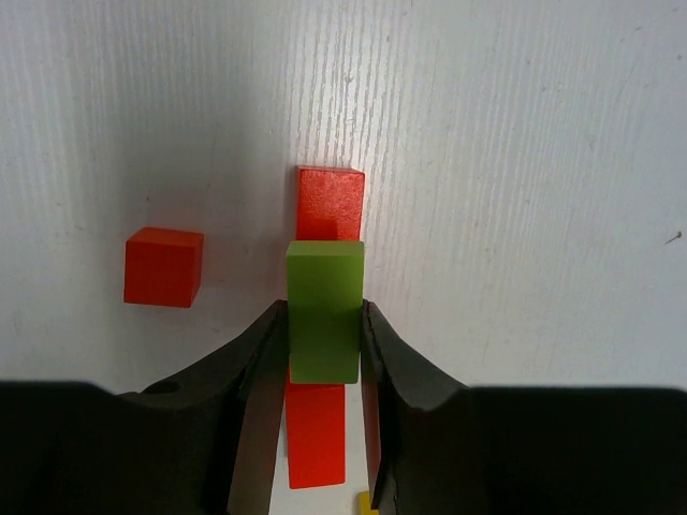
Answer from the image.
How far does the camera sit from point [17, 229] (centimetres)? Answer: 16.8 cm
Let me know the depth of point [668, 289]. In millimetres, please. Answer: 228 mm
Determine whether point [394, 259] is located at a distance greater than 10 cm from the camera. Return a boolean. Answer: true
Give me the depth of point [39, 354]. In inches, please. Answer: 7.2 in
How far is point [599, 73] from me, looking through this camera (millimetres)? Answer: 188 mm
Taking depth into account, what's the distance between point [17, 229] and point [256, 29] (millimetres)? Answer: 124 mm
